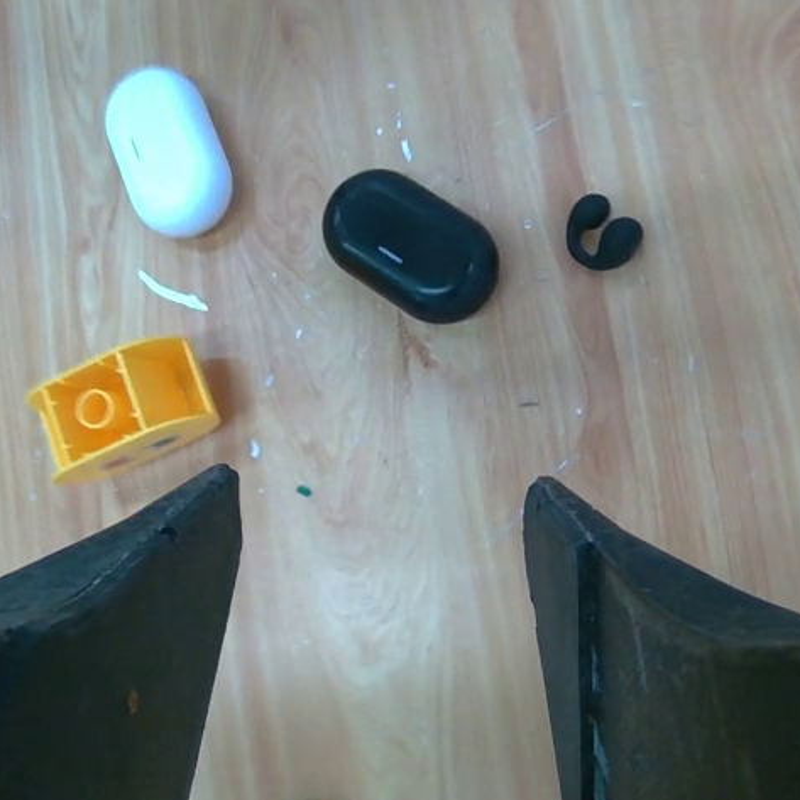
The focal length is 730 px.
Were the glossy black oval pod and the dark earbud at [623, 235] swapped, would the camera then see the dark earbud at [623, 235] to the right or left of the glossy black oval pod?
left
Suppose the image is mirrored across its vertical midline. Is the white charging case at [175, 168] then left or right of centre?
right
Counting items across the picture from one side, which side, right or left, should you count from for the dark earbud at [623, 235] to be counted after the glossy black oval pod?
left
